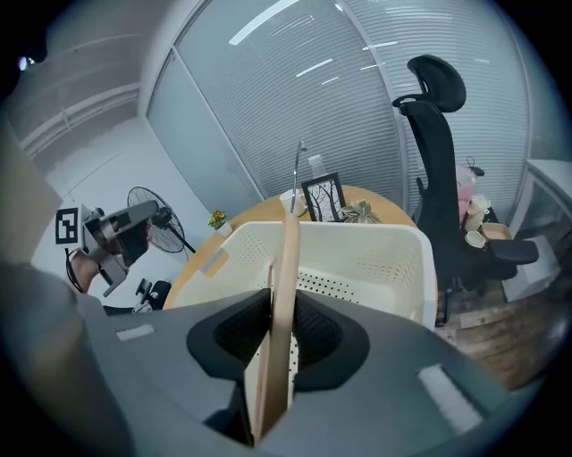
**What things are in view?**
Hanger, basket, table, framed picture, office chair, fan, flowers, blinds, gripper

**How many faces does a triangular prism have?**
Five

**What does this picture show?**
A gripper holds a wooden hanger with a metal hook in front of a cream plastic basket on a round wooden table.

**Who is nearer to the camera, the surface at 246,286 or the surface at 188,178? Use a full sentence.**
The nearer to the camera, of the surface at 246,286 and the surface at 188,178, is the surface at 246,286.

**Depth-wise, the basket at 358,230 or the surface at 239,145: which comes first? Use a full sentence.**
Of the basket at 358,230 and the surface at 239,145, the one in front from the camera's view is the basket at 358,230.

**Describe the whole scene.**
A gripper's dark jaws hold a wooden hanger near a cream basket on a round wooden table, with a framed tree picture behind it. A black office chair stands to the right, and a fan and another gripper-like device with a square black-and-white marker are on the left. Behind them are glass panels with closed blinds.

